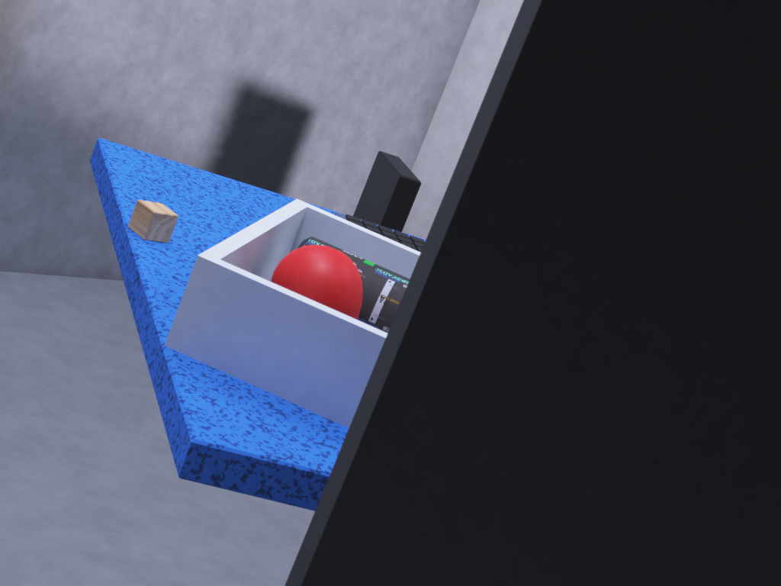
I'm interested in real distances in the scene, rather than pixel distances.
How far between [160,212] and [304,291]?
10.05 inches

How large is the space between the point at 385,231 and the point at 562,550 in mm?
976

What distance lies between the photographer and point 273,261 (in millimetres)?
1443

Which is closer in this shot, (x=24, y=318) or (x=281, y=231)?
(x=281, y=231)

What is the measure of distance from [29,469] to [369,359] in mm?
1951

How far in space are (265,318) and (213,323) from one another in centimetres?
4.0

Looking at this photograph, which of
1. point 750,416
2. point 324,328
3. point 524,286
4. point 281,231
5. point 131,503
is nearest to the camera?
point 524,286

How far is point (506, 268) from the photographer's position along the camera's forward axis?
2.510ft

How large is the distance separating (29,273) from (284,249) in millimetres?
2678

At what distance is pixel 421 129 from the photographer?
4.782m

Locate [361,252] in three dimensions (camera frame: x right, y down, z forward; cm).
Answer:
(-2.6, -3.6, 149.0)

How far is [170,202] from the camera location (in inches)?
63.93

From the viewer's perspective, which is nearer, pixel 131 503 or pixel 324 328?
pixel 324 328

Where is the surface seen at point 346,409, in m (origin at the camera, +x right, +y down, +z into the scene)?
(-0.032, 0.086, 1.218)

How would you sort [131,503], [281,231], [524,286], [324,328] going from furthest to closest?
[131,503] → [281,231] → [324,328] → [524,286]

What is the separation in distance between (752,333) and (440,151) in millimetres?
3981

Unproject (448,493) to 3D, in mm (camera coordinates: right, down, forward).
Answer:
(28, 97, 801)

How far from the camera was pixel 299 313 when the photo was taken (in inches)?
47.66

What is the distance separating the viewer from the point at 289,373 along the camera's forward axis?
4.006 ft

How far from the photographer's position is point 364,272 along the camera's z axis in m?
1.362

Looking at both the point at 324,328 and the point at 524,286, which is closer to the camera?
the point at 524,286

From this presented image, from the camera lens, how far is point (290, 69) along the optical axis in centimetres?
431.9

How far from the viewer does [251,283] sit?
1213mm
